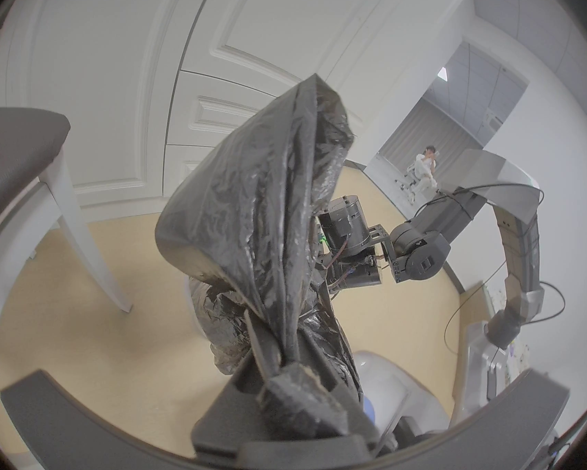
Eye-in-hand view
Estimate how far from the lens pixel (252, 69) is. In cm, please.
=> 31.6 centimeters
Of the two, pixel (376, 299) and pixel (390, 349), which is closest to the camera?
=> Pixel (390, 349)
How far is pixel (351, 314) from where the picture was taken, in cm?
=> 67.8 centimeters
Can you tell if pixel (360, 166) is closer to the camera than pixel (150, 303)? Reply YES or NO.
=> NO
